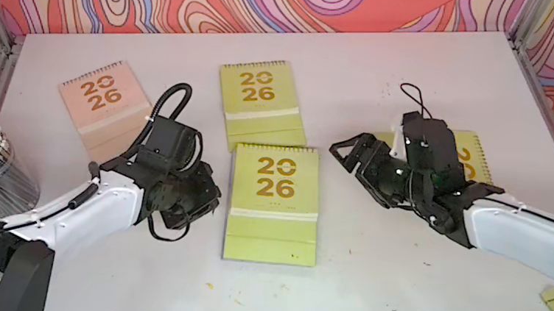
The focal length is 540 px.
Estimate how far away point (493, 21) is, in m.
1.251
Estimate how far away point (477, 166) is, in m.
1.001
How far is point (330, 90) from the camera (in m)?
1.135
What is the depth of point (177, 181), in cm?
77.0
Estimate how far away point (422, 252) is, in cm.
91.2
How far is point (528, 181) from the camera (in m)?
0.992
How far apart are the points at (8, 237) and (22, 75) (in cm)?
76.5
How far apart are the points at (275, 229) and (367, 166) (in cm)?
20.7
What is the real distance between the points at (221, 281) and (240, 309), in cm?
5.6
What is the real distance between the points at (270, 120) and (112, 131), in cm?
31.4
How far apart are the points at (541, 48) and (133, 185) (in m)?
1.000
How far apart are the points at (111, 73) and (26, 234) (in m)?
0.682
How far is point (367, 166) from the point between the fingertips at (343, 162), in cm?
11.1
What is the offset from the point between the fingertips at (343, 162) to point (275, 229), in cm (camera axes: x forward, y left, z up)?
-0.2, 11.5, -11.3
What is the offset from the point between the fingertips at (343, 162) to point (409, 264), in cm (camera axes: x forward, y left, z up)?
-1.2, -10.7, -16.9
